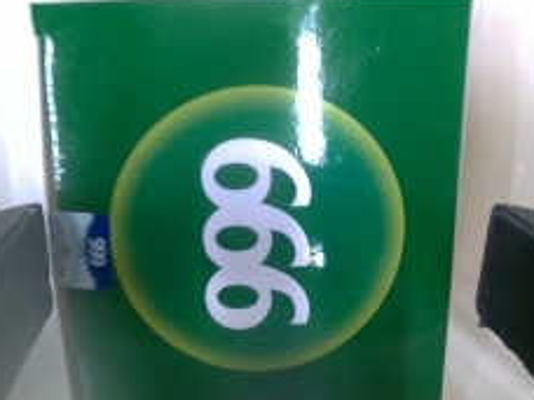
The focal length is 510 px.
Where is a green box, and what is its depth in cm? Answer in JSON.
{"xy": [251, 115], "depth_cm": 7.8}
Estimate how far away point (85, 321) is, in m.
0.086
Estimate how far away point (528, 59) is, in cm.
16.8
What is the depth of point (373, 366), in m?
0.085
